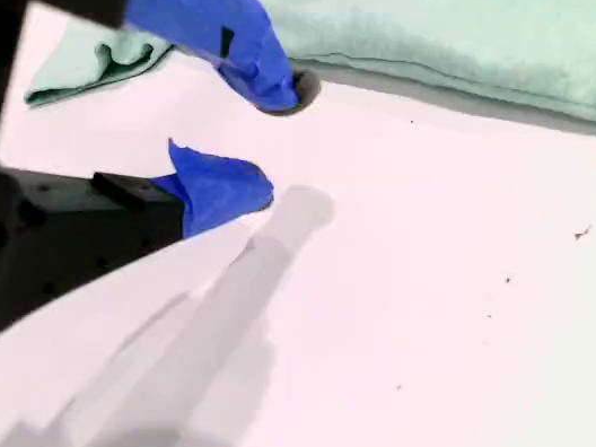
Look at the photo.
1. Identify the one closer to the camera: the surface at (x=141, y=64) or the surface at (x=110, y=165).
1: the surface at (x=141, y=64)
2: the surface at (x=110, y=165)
2: the surface at (x=110, y=165)
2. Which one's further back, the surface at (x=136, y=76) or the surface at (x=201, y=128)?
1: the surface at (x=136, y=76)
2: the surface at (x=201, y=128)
1: the surface at (x=136, y=76)
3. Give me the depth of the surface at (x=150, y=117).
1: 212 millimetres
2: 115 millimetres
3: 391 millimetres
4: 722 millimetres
1: 212 millimetres
